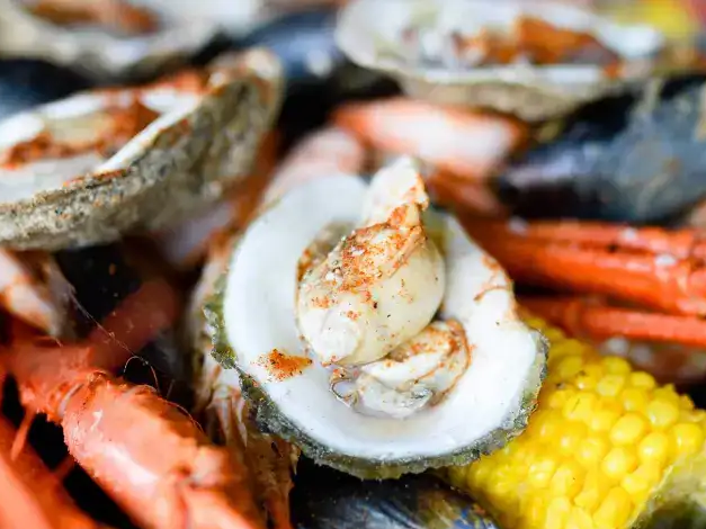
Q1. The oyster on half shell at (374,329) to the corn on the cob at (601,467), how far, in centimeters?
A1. The distance is about 5.5cm.

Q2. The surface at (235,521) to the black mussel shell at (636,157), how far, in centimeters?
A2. The distance is about 15.5cm.

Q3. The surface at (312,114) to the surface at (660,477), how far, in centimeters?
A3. The distance is about 16.5cm.

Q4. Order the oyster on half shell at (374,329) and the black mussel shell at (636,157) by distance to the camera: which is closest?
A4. The closer one is the oyster on half shell.

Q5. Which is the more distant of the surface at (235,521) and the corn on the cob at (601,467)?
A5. The more distant is the corn on the cob at (601,467).

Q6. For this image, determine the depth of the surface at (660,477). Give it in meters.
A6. Roughly 0.240m.

